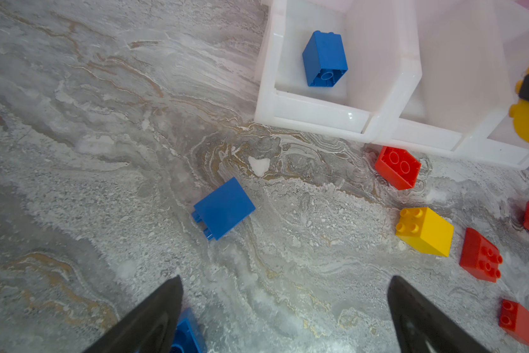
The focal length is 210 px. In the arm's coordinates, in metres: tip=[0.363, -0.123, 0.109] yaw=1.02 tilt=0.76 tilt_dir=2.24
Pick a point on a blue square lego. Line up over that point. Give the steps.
Blue square lego: at (227, 206)
Spot straight below the gripper: (246, 256)
Error right in the picture ~ -0.020 m
Error up in the picture ~ 0.040 m
Picture right, in the arm's axes = (cos(yaw), sin(yaw)) = (cos(1.02), sin(1.02)) = (0.523, 0.852)
Picture up, in the arm's axes = (-sin(yaw), cos(yaw)) = (-0.852, 0.523)
Move = error right * picture right + error up * picture up = -0.020 * (0.523, 0.852) + 0.040 * (-0.852, 0.523) = (-0.045, 0.004) m
Goal = tip + move = (0.363, -0.123) + (-0.045, 0.004) = (0.318, -0.119) m
Length of the move = sqrt((-0.045)**2 + 0.004**2) = 0.045 m
Already lined up (within 0.02 m)? 0.045 >= 0.02, so no
